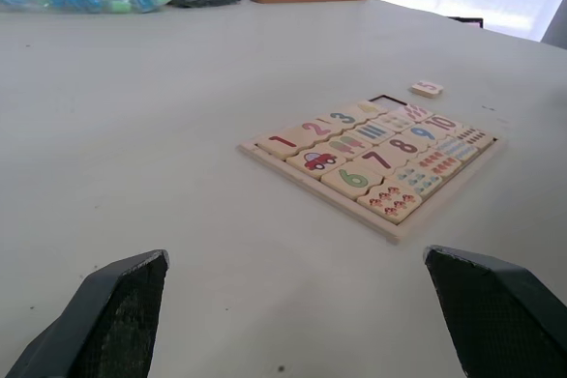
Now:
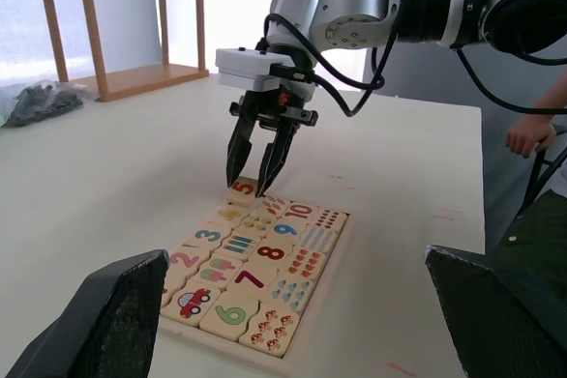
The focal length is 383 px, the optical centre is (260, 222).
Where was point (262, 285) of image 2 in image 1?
[389, 167]
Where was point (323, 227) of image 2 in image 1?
[465, 141]
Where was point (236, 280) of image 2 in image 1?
[363, 156]
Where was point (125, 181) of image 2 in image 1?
[270, 63]
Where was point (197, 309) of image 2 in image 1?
[322, 167]
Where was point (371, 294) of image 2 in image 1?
[505, 207]
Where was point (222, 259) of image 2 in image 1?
[352, 138]
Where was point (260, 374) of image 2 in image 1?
[372, 230]
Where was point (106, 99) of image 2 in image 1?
[262, 0]
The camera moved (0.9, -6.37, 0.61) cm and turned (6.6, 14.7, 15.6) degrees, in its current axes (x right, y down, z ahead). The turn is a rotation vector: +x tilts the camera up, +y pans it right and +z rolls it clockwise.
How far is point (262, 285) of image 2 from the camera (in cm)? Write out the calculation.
Same point in image 1: (389, 167)
Lens distortion: small
Corrected for the turn = (389, 167) rotated by (-6.6, -14.7, -15.6) degrees = (274, 195)
Disparity in y = 195 − 285 = -90 px
Pixels from centre = 195 − 222 = -27 px
Depth = (focal length × move down − pixels from centre × move ahead) / disparity = (383 × (-6.37) − (-27) × 0.61) / (-90) = (-2439.71 − (-16.47)) / (-90) = -2423.24 / (-90) = 26.9 cm
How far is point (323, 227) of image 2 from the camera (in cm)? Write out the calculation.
Same point in image 1: (465, 141)
Lens distortion: small
Corrected for the turn = (465, 141) rotated by (-6.6, -14.7, -15.6) degrees = (330, 157)
Disparity in y = 157 − 227 = -70 px
Pixels from centre = 157 − 222 = -65 px
Depth = (focal length × move down − pixels from centre × move ahead) / disparity = (383 × (-6.37) − (-65) × 0.61) / (-70) = (-2439.71 − (-39.65)) / (-70) = -2400.06 / (-70) = 34.3 cm
